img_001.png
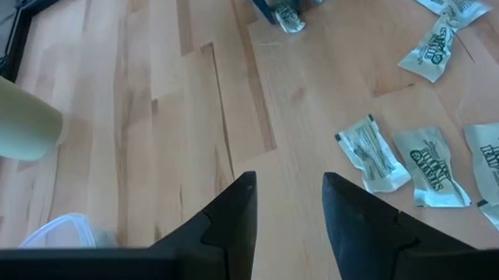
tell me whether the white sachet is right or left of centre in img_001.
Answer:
right
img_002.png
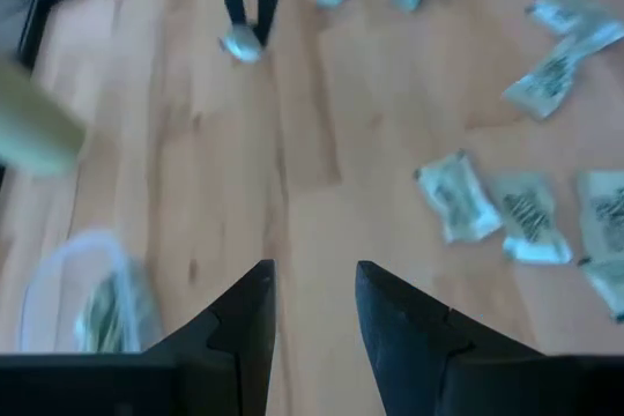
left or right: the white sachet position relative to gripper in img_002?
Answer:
right
